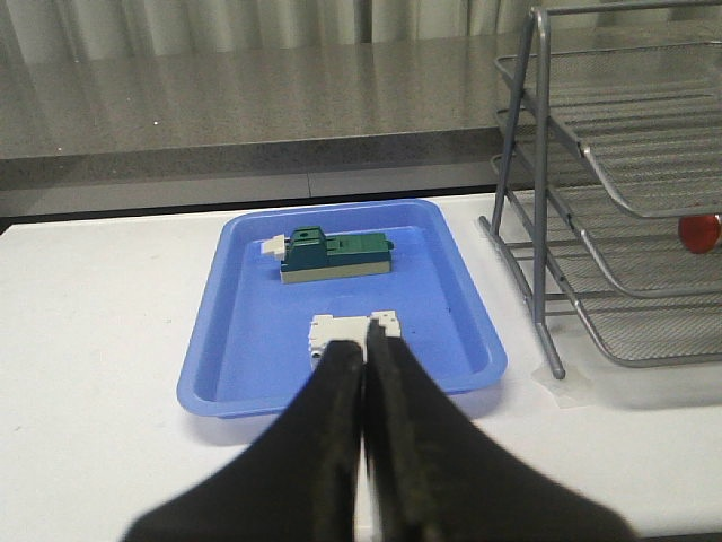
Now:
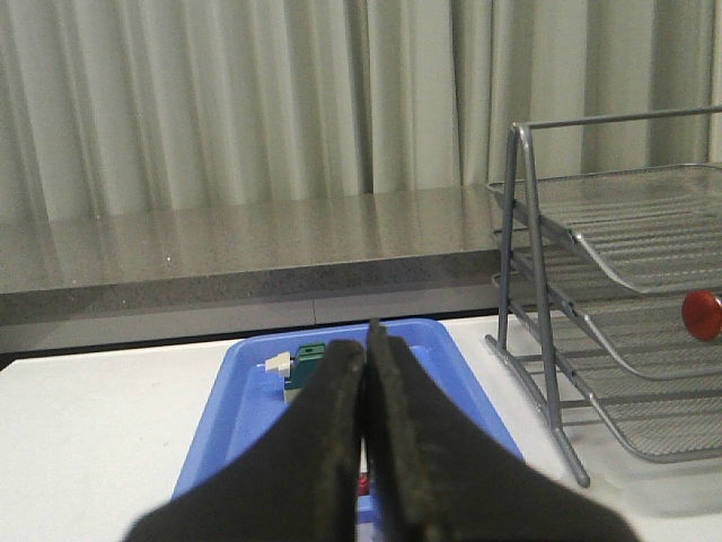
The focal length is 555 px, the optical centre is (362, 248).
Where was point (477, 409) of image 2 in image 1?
[466, 302]
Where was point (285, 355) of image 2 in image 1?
[281, 238]
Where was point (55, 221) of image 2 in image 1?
[33, 65]
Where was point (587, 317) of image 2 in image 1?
[583, 232]
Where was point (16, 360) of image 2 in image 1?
[12, 226]
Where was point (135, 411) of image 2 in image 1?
[137, 286]
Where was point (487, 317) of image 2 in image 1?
[483, 195]
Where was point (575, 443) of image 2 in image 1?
[555, 334]
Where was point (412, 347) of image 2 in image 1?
[406, 227]
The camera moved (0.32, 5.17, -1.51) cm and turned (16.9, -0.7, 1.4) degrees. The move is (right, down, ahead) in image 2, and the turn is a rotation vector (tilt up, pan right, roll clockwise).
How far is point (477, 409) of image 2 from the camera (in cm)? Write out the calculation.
Match in image 1: (466, 302)
Lens distortion: small
Corrected for the turn = (466, 302) rotated by (-16.9, 0.7, -1.4) degrees = (485, 475)
Disparity in y = 475 - 409 = 66 px
Pixels from centre = 475 - 248 = 227 px
Depth = (focal length * move down - pixels from centre * move ahead) / disparity = (555 * 5.17 - 227 * (-1.51)) / 66 = (2869.35 - (-342.77)) / 66 = 3212.12 / 66 = 48.7 cm
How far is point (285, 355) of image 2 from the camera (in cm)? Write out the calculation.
Match in image 1: (281, 238)
Lens distortion: small
Corrected for the turn = (281, 238) rotated by (-16.9, 0.7, -1.4) degrees = (287, 408)
Disparity in y = 408 - 355 = 53 px
Pixels from centre = 408 - 248 = 160 px
Depth = (focal length * move down - pixels from centre * move ahead) / disparity = (555 * 5.17 - 160 * (-1.51)) / 53 = (2869.35 - (-241.6)) / 53 = 3110.95 / 53 = 58.7 cm
